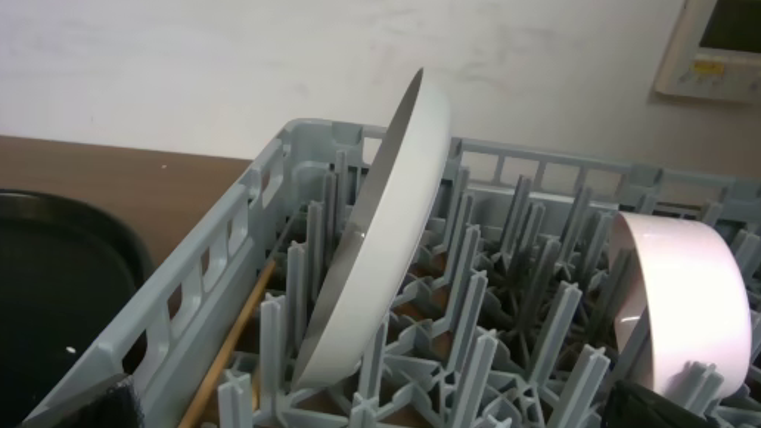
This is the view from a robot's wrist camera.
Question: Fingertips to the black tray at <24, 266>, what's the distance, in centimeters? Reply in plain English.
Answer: 40.1 cm.

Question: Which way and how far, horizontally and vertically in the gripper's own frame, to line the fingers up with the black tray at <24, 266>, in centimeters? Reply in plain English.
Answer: Go 27.9 cm to the left and 11.8 cm down.

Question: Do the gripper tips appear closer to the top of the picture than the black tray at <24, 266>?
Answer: No.

